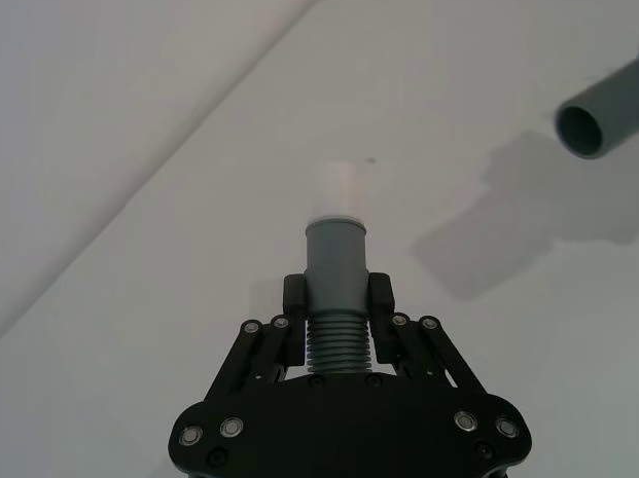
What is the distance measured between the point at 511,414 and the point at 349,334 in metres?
0.056

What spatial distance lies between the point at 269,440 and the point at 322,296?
63mm

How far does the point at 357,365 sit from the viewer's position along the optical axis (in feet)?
0.438

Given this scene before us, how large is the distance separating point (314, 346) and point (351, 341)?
1.3 centimetres

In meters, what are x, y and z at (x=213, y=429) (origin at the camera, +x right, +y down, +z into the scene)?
(-0.023, 0.042, 0.089)

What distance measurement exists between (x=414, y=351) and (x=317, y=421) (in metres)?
0.046

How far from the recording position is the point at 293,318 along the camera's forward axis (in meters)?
0.139

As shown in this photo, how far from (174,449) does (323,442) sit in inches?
1.23

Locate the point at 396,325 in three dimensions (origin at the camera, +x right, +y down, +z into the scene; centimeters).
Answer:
(2.6, 2.9, 13.4)

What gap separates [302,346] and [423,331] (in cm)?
4.0

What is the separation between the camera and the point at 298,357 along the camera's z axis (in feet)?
0.443

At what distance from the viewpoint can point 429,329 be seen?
13.0 centimetres

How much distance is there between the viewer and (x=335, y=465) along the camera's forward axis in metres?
0.080

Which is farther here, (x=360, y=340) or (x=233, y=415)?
(x=360, y=340)

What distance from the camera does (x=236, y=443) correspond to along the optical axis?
0.278 ft

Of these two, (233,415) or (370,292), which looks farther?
(370,292)

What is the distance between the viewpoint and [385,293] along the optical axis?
144 mm

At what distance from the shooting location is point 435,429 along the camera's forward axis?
3.56 inches

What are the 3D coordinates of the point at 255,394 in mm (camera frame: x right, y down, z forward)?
(-16, 38, 100)

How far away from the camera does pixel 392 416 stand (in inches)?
3.62
